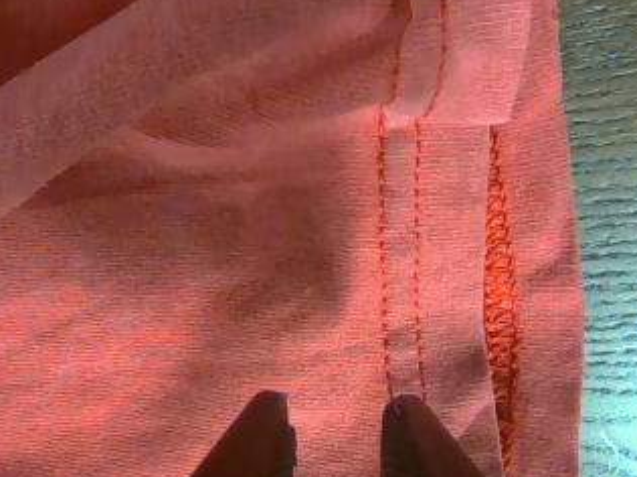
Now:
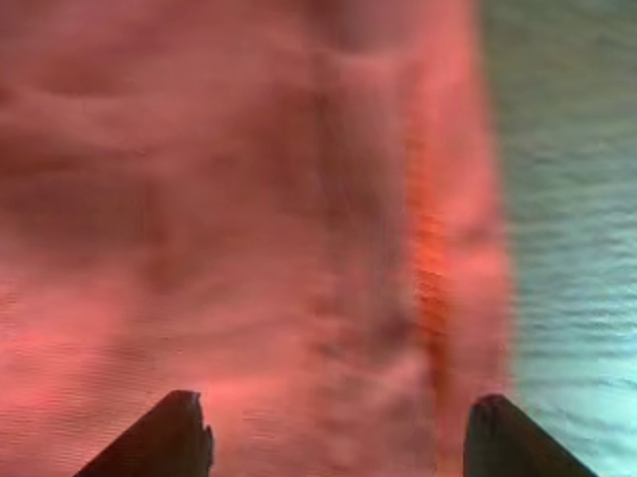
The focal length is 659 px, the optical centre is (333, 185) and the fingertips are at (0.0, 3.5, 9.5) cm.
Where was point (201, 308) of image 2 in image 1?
[274, 336]
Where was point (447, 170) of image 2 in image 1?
[529, 209]
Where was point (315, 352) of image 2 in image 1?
[384, 383]
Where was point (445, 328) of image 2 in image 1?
[516, 364]
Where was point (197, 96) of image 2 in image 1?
[289, 125]
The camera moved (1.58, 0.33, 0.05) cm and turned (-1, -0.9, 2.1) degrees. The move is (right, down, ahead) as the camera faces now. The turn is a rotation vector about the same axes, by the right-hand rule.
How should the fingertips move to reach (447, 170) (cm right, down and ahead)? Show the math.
Same point in image 1: (529, 209)
Lens distortion: small
With the camera's turn undone = (529, 209) rotated by (1, 0.9, -2.1) degrees = (541, 190)
Disparity in x = 541 - 447 = 94 px
Pixels from centre = 541 - 333 = 208 px
Depth = (focal length × move right - pixels from centre × move ahead) / disparity = (659 × 1.58 - 208 × 0.05) / 94 = (1041.22 - 10.4) / 94 = 1030.82 / 94 = 11.0 cm
Right of the camera = (x - centre x) × depth / focal length = (447 - 333) × 11.0 / 659 = 1.9 cm
Down from the camera = (y - centre y) × depth / focal length = (170 - 185) × 11.0 / 659 = -0.3 cm
From the fingertips = (right, down, depth) - fingertips = (1.9, -0.3, 11.0) - (0.0, 3.5, 9.5) = (1.9, -3.8, 1.5) cm
Between the fingers? no
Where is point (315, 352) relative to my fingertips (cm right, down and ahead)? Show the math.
Same point in image 1: (384, 383)
Lens distortion: small
With the camera's turn undone = (384, 383) rotated by (1, 0.9, -2.1) degrees = (401, 369)
Disparity in x = 401 - 315 = 86 px
Pixels from centre = 401 - 333 = 68 px
Depth = (focal length × move right - pixels from centre × move ahead) / disparity = (659 × 1.58 - 68 × 0.05) / 86 = (1041.22 - 3.4) / 86 = 1037.82 / 86 = 12.1 cm
Right of the camera = (x - centre x) × depth / focal length = (315 - 333) × 12.1 / 659 = -0.3 cm
Down from the camera = (y - centre y) × depth / focal length = (352 - 185) × 12.1 / 659 = 3.1 cm
From the fingertips = (right, down, depth) - fingertips = (-0.3, 3.1, 12.1) - (0.0, 3.5, 9.5) = (-0.3, -0.4, 2.6) cm
Between the fingers? no
